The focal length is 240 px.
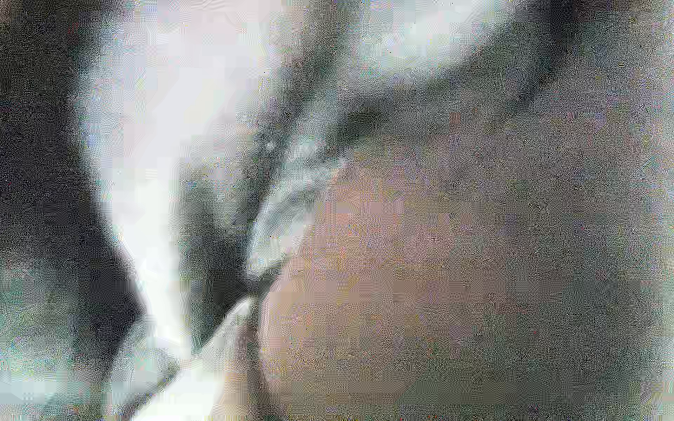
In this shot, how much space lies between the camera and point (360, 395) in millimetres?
48

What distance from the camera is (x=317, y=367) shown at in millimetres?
51

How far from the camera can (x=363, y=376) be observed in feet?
0.162

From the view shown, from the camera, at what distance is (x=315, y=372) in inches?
2.01

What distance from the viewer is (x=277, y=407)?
0.051 metres

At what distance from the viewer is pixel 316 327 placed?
5.6 centimetres

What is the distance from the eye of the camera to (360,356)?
5.1cm
